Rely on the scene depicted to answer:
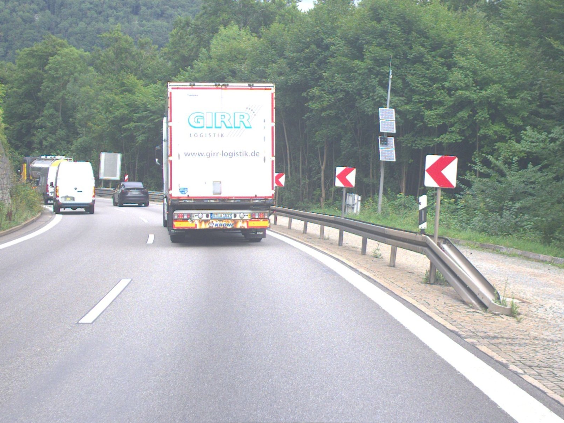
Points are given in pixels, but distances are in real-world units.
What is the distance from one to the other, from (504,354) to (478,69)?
55.9m

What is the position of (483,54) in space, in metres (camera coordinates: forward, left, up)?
(65.97, -11.02, 8.51)

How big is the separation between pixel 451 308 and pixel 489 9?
6637 cm

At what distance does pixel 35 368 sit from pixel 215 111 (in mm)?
18241

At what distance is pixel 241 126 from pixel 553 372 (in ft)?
60.3

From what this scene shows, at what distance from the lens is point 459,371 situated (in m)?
10.1

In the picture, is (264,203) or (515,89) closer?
(264,203)

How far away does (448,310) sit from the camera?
15.2m

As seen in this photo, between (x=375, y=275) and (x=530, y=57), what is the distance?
4868 cm

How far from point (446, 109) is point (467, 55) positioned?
3929 millimetres

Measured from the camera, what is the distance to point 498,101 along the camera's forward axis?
217ft

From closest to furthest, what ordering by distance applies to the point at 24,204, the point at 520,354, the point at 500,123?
the point at 520,354 < the point at 24,204 < the point at 500,123

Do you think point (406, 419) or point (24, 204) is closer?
point (406, 419)

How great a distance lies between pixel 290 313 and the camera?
14504mm

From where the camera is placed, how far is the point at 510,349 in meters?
11.6

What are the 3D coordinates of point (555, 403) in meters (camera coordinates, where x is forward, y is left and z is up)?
(8.53, -1.93, -1.35)

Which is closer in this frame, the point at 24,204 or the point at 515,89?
the point at 24,204

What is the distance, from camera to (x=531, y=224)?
47.5 meters

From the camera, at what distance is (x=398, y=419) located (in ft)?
25.9

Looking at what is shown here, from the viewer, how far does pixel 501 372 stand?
10058 mm

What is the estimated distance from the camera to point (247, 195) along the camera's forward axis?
28049 millimetres

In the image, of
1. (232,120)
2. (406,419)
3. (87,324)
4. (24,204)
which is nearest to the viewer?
(406,419)

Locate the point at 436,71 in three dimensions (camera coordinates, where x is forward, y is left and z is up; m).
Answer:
(67.38, -8.64, 7.78)
